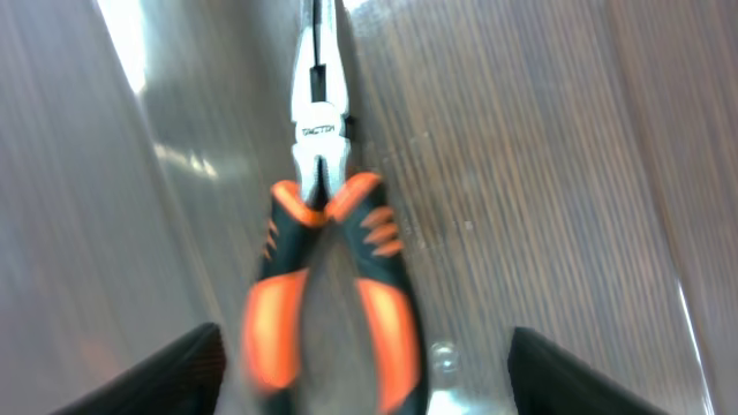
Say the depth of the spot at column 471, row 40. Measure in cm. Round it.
12
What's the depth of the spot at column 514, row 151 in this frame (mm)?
125
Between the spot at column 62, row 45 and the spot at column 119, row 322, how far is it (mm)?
107
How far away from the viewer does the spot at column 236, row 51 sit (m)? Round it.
0.13
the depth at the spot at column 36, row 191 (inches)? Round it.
6
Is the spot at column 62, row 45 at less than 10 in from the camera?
yes
